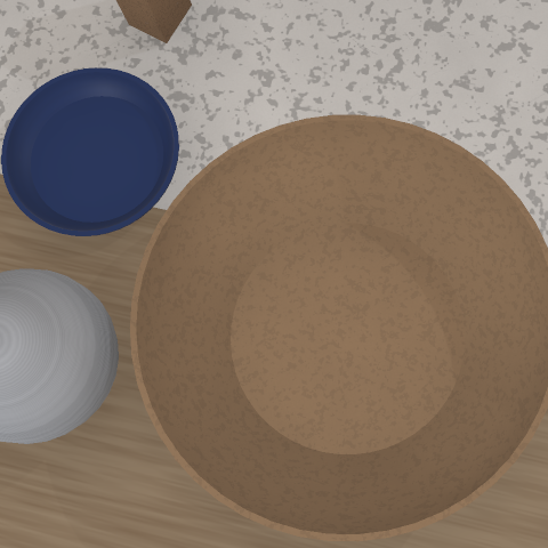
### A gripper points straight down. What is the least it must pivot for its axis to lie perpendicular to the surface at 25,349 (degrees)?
23 deg

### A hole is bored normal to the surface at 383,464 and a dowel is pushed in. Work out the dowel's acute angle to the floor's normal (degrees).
50 deg

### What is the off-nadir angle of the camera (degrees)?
15 deg

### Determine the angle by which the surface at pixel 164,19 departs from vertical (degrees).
0 deg

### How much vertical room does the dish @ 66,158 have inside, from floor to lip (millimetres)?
10 mm

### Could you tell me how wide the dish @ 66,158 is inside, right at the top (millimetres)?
74 mm

